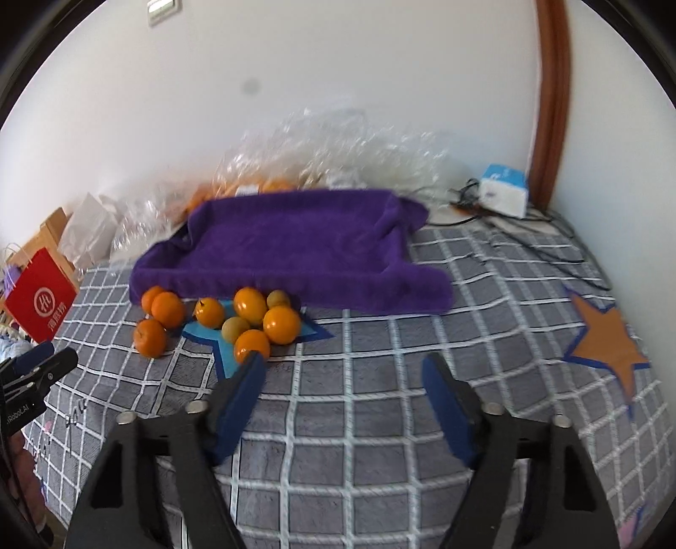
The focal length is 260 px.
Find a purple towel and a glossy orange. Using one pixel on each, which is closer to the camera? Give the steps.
Purple towel: at (332, 248), depth ≈ 32.3 cm
Glossy orange: at (280, 321), depth ≈ 22.2 cm
Depths: 22.2 < 32.3
Answer: glossy orange
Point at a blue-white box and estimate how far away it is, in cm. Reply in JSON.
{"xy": [503, 189], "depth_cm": 36.2}
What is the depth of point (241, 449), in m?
0.158
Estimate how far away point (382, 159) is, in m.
0.429
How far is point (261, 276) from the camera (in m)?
0.249
